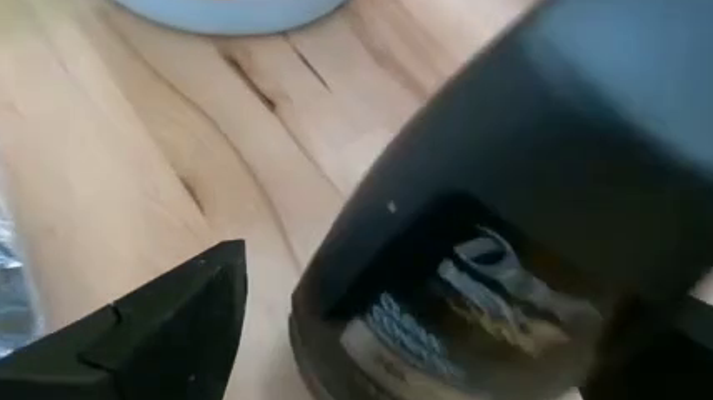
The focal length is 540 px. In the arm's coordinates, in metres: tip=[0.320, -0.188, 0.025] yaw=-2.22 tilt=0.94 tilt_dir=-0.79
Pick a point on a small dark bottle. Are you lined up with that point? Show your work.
Small dark bottle: at (567, 189)
Where the gripper would land, going straight down: (398, 261)
Error right in the image ≈ 0.002 m
Error up in the image ≈ -0.015 m (measured parallel to the ground, though from here the point appears above the landing spot)
Image right, in the arm's axes = (cos(yaw), sin(yaw)) = (cos(-2.22), sin(-2.22)) = (-0.605, -0.797)
Image up, in the arm's axes = (-sin(yaw), cos(yaw)) = (0.797, -0.605)
Move = error right × image right + error up × image up = 0.002 × (-0.605, -0.797) + (-0.015) × (0.797, -0.605) = (-0.013, 0.007) m
Target = tip + move = (0.320, -0.188) + (-0.013, 0.007) = (0.307, -0.181) m
Length of the move = √((-0.013)² + 0.007²) = 0.015 m
Lined up (within 0.02 m)? 0.015 < 0.02, so yes
